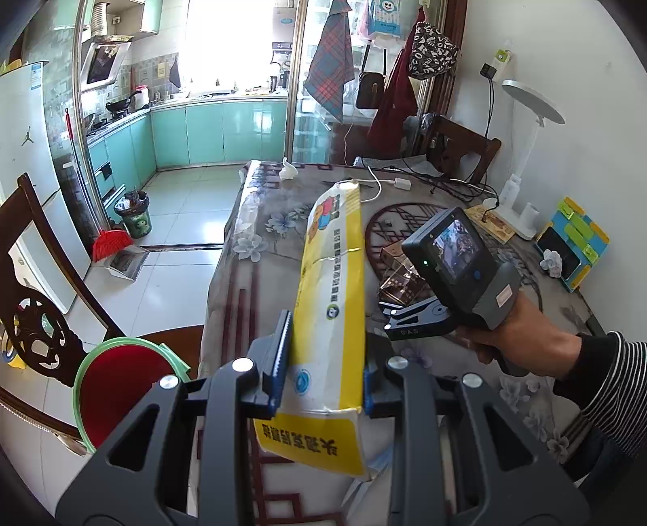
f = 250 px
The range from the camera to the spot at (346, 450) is 0.063 m.
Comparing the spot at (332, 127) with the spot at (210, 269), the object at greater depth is the spot at (210, 269).
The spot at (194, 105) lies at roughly 1.933 m from the camera.
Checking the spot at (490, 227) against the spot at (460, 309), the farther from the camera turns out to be the spot at (490, 227).
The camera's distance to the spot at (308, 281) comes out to 0.124 m.
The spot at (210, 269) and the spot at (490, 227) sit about 1.366 m from each other.
